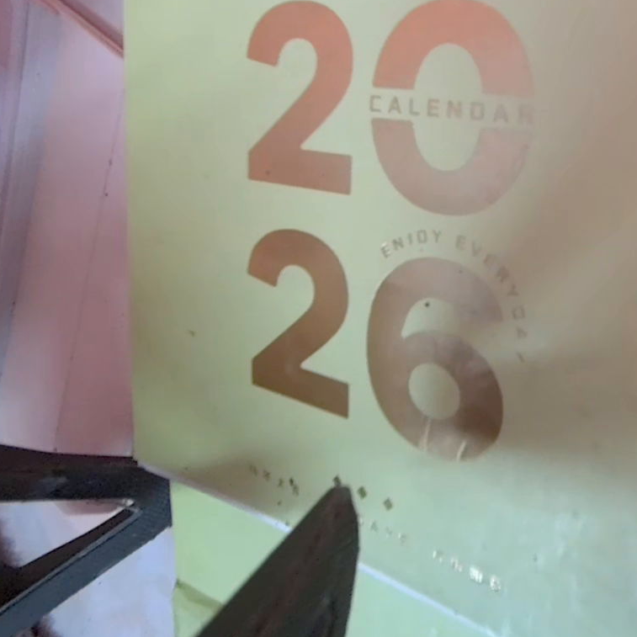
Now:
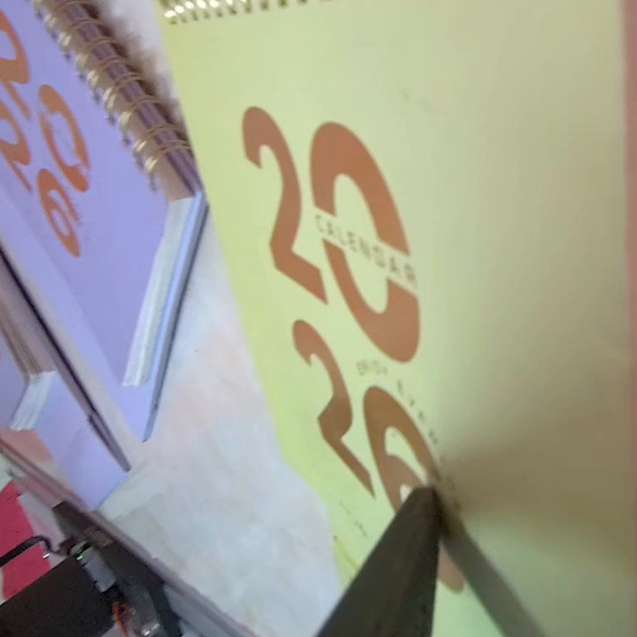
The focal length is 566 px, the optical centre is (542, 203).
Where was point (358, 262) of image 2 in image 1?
moved
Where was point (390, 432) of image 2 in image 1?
moved
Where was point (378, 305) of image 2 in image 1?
moved
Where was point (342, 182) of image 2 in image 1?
moved
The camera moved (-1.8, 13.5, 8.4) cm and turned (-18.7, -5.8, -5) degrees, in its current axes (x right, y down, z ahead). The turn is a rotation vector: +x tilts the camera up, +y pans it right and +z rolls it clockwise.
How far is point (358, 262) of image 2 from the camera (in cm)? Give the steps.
In image 1: it moved, so can't triangulate
Depth by eye ≈ 9.1 cm
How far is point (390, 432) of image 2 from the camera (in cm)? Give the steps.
In image 1: it moved, so can't triangulate
Depth by eye ≈ 10.0 cm
